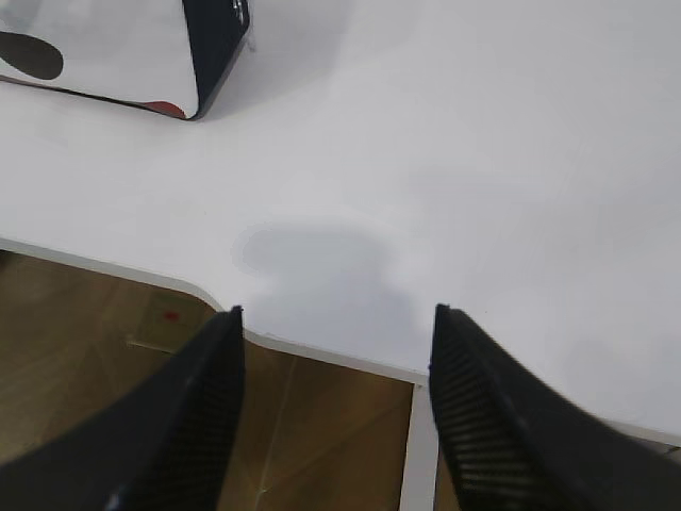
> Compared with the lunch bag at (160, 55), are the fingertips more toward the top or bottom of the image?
bottom
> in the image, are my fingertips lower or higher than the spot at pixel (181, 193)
lower
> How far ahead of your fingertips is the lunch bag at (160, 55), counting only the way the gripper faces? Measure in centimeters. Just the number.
29.9
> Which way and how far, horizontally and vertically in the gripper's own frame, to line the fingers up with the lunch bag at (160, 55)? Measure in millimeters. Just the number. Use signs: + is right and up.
(-121, 35)
